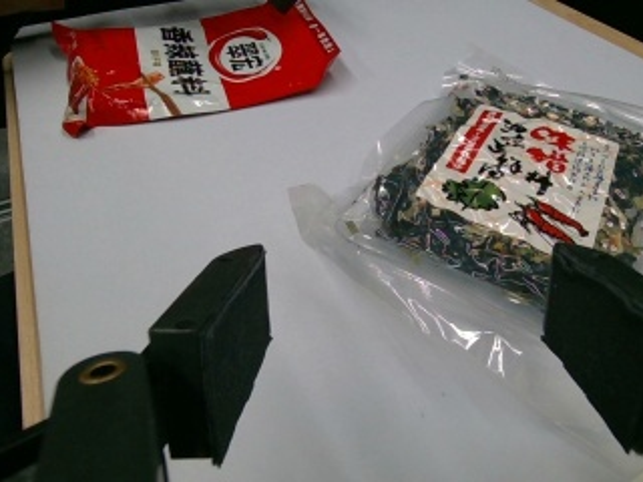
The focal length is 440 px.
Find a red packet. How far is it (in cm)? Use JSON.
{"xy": [238, 59], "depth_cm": 37.9}
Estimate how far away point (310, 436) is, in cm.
18.1
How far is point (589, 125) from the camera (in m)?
0.307
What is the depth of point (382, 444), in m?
0.180
